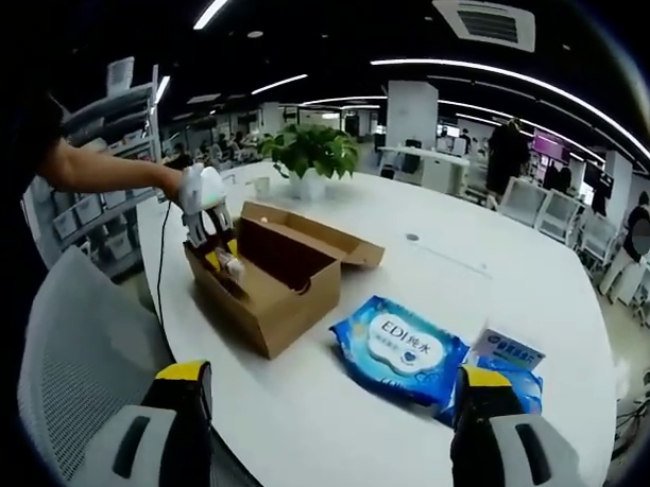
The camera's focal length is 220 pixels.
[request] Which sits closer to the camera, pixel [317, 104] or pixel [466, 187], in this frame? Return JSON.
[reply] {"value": "pixel [466, 187]"}
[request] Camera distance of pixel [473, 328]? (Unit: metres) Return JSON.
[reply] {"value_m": 0.30}
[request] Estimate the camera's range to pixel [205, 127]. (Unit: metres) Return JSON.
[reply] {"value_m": 5.01}
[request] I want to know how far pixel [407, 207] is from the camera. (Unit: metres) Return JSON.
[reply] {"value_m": 0.79}
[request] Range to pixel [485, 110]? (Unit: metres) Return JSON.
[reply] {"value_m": 4.19}
